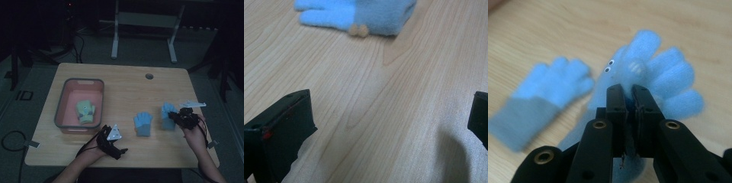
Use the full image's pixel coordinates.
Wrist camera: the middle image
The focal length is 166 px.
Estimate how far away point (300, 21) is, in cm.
16.7
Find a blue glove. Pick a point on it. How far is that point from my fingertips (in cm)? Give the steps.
Where the fingertips would meet: pixel (389, 102), depth ≈ 11.4 cm
Blue glove: pixel (366, 14), depth ≈ 14.9 cm
Forward = object depth - fingertip depth = 14.9 - 11.4 = 3.5 cm
Right of the fingertips ≈ -1.8 cm
Down from the fingertips ≈ -7.7 cm
Straight-line distance = √(forward² + right² + down²) = √(3.5² + (-1.8)² + (-7.7)²) = 8.6 cm
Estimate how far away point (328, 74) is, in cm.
13.3
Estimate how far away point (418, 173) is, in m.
0.094
